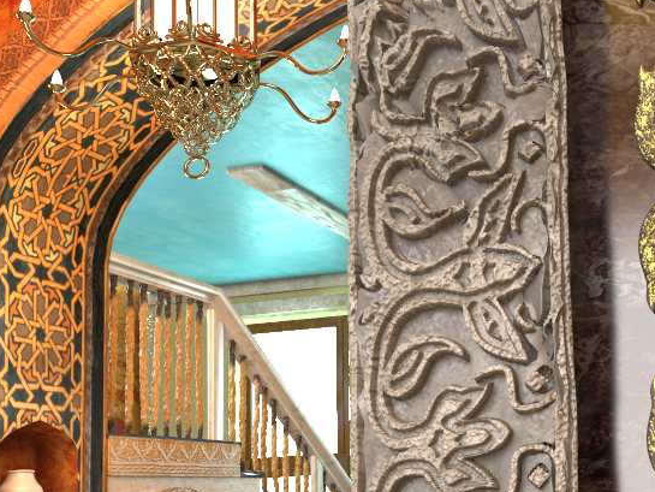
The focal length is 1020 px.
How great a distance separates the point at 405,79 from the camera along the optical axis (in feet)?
3.72

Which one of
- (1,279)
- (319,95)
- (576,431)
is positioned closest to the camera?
(576,431)

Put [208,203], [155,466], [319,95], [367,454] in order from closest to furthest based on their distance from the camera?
[367,454], [155,466], [319,95], [208,203]

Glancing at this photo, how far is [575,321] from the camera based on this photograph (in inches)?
43.1

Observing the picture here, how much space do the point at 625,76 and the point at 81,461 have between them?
5650 mm

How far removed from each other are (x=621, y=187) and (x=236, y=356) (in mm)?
7357

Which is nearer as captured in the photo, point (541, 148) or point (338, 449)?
point (541, 148)

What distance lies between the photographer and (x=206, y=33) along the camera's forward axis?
4062 mm

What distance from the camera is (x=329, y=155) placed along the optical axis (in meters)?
9.20

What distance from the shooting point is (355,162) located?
1.15 meters

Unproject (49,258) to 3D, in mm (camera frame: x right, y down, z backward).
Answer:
(-1519, 98, -6364)

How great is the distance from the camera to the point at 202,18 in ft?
13.4

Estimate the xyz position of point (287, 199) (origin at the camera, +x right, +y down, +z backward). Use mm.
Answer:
(-365, -428, -10297)

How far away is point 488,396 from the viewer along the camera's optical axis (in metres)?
1.02

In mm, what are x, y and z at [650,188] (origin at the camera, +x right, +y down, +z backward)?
(344, -68, -1091)

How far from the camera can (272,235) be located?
1176 cm

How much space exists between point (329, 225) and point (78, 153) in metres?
5.06

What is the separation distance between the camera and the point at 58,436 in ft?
20.6

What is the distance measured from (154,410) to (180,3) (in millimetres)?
3713

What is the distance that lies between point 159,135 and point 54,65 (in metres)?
0.98

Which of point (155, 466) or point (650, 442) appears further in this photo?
point (155, 466)

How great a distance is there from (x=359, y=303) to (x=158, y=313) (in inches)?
253
